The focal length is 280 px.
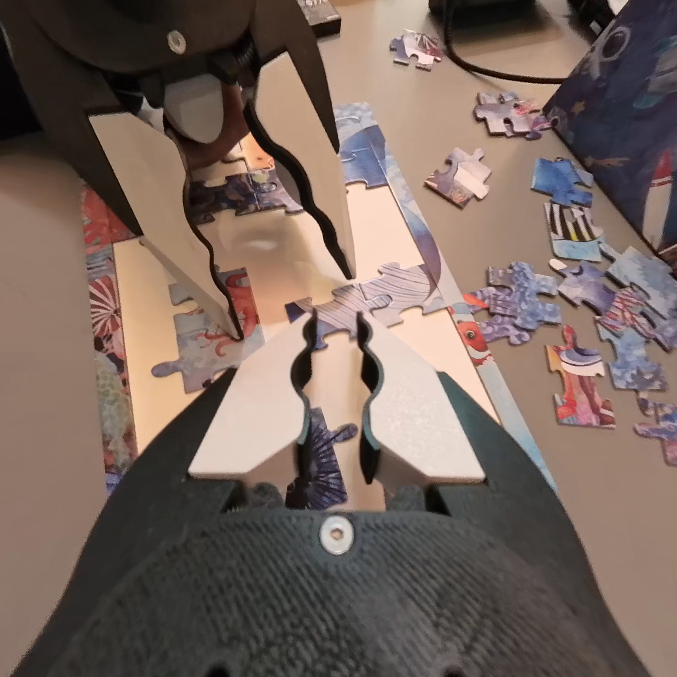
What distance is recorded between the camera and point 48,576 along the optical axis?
126 millimetres

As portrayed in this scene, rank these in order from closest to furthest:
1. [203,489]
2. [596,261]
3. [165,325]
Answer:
[203,489], [165,325], [596,261]

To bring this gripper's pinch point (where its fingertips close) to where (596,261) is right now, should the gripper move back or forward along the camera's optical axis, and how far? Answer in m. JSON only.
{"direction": "forward", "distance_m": 0.048}

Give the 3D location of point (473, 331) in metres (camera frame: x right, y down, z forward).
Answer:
(0.084, -0.004, 0.177)

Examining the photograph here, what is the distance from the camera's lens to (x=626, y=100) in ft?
0.643

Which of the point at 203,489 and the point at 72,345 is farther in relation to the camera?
the point at 72,345

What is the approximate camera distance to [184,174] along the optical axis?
0.116 m

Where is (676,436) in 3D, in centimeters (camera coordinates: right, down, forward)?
(19.6, 5.7, 16.5)

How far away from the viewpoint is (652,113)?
0.187m

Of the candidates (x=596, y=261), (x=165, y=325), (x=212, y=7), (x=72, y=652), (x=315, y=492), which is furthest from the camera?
(x=596, y=261)

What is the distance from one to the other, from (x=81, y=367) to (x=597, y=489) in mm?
287

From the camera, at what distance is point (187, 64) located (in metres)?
0.107

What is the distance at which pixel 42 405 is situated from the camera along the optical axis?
0.482 feet

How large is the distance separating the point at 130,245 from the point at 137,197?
8.3 cm

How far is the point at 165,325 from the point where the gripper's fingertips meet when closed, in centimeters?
10.1

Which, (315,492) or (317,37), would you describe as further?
(317,37)

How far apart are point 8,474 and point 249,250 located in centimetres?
16.5

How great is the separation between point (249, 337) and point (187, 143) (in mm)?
106

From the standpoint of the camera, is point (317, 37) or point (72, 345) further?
point (317, 37)

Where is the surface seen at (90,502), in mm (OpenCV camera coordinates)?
(-118, 78, 135)

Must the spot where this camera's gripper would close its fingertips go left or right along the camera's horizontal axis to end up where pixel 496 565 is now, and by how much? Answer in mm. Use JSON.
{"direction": "right", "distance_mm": 26}

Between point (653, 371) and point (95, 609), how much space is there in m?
0.269

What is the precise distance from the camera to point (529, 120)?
23.8cm

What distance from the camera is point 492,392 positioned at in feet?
0.545

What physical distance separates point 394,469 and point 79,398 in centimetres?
17.0

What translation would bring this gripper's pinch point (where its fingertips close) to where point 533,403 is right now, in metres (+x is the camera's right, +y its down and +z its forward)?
(0.114, 0.052, 0.014)

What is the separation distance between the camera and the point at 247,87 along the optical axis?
0.408 feet
